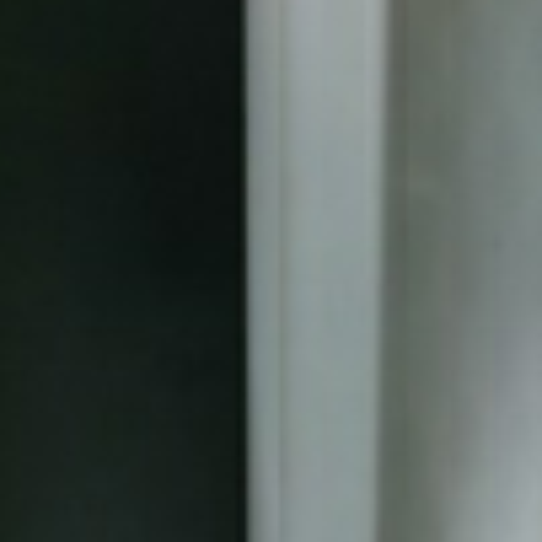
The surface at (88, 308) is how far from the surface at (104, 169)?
1.1 centimetres
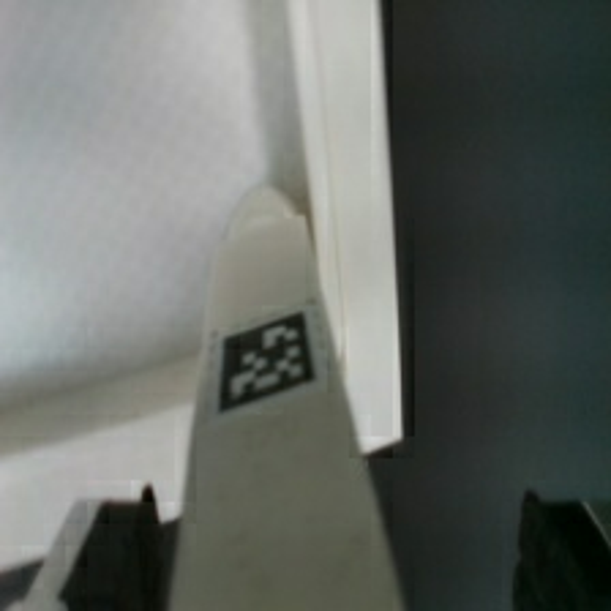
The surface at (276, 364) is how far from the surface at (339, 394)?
1.6 centimetres
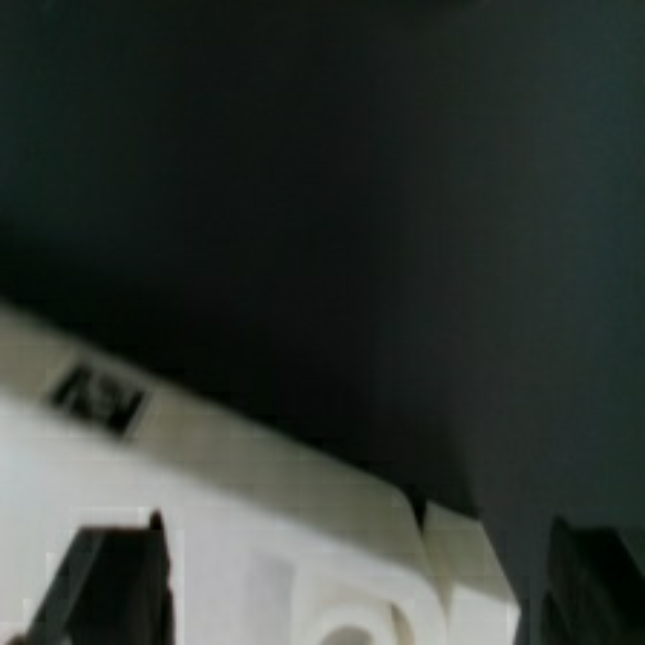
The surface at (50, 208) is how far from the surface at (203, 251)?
4.6 centimetres
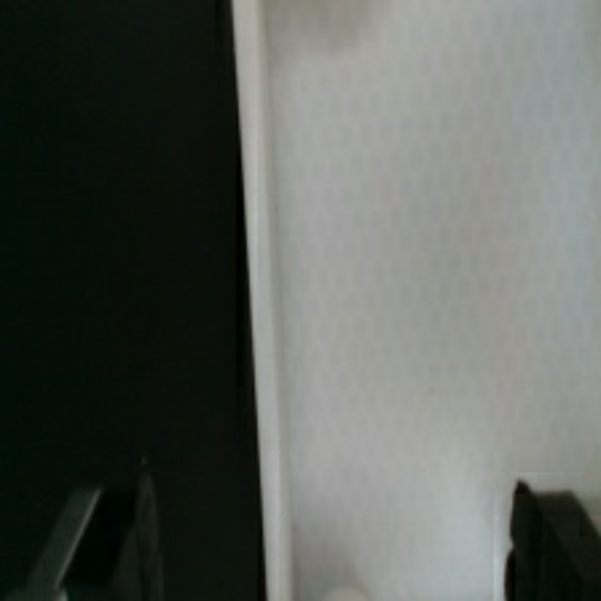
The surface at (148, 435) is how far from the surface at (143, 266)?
3.8 centimetres
